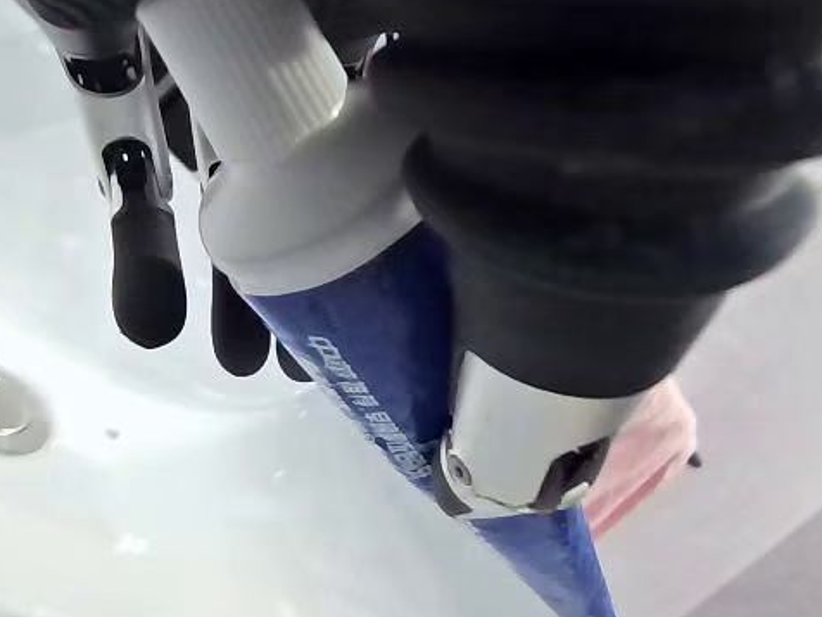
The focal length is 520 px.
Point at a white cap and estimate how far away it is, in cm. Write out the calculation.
Location: (256, 69)
Opposite edges: (181, 91), (309, 12)
Apparent size = √((309 − 181)² + (91 − 12)²) = 150 px
Real size ≈ 1.9 cm
Distance = focal length × real size ÷ apparent size = 520 × 1.9 ÷ 150 = 6.6 cm
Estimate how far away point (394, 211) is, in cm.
6.7
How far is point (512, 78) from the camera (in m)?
0.049
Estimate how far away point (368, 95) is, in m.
0.066
